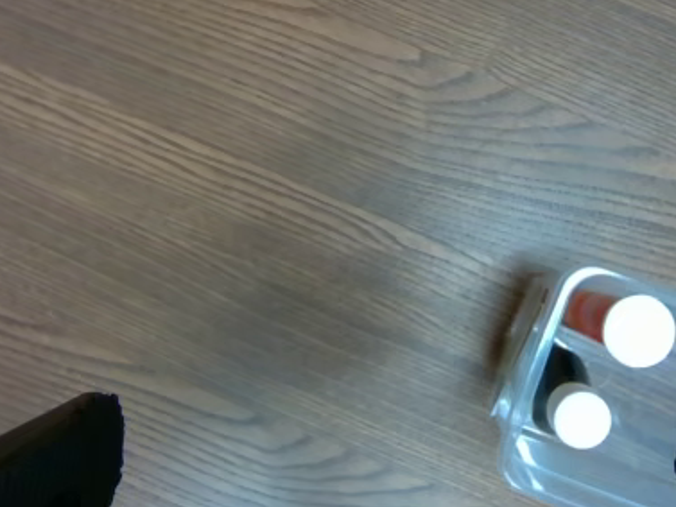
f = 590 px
the white cap at x=637, y=321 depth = 277 millimeters
the white cap at x=637, y=321 sideways distance from gripper = right by 114 millimeters
